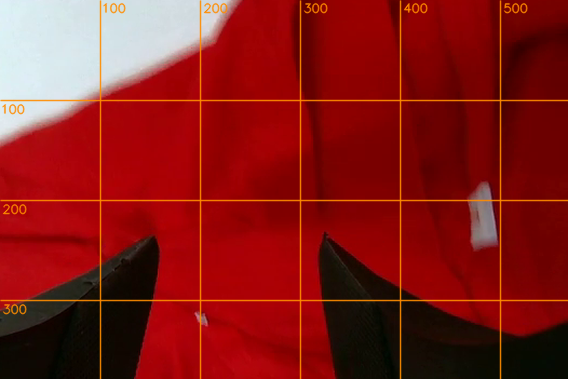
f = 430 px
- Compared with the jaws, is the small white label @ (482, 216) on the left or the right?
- Right
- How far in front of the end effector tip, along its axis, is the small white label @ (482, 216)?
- 2.3 centimeters
